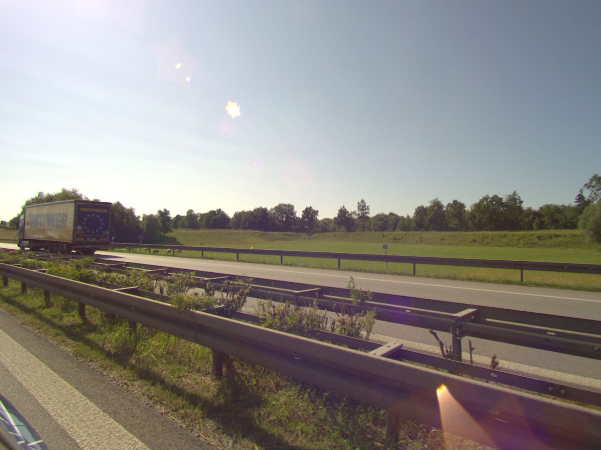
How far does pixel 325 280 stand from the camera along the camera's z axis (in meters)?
13.3

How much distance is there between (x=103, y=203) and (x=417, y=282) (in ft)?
75.7

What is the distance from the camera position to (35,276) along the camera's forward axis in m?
9.45

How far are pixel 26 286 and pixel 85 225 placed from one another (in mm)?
17813

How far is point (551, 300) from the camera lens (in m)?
9.08

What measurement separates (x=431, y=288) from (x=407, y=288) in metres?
0.77

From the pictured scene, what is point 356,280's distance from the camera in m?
13.4

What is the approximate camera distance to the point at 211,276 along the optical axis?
45.1 ft

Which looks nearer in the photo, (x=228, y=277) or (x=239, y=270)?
(x=228, y=277)

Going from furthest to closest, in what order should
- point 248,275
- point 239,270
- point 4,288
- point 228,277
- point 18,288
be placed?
point 239,270, point 248,275, point 228,277, point 18,288, point 4,288

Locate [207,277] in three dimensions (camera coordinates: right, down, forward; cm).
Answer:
(-334, 184, 1353)

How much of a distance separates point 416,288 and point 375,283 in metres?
1.54

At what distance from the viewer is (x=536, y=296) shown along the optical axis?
9857 millimetres

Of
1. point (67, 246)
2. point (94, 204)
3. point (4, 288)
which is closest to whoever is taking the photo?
point (4, 288)

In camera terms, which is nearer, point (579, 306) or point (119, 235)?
point (579, 306)

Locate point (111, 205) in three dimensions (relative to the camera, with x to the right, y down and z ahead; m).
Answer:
(-13.90, -1.38, 27.59)

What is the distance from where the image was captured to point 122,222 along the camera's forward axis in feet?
91.5

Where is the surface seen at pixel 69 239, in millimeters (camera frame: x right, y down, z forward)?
(-17053, 1061, 27762)

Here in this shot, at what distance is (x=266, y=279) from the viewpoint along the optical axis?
513 inches

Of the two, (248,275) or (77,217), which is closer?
(248,275)

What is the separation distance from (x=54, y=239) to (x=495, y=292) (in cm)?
3171

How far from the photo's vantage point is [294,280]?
12818 mm

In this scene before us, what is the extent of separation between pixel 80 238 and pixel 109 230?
75.4 inches
